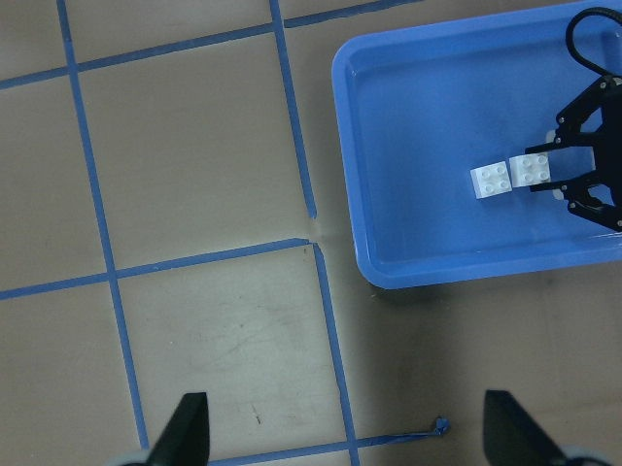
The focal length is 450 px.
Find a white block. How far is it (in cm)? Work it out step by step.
Pixel: (491, 179)
Edges: (473, 184), (507, 175)
Size in the image = √((507 − 473)² + (184 − 175)²) = 35 px
Physical size ≈ 3.5 cm
Distance = focal length × physical size / size in the image = 450 × 3.5 / 35 = 45.0 cm
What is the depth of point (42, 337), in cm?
53.1
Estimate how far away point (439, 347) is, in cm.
50.6
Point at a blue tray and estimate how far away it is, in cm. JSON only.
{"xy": [445, 99], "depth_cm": 49.3}
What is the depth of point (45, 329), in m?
0.531
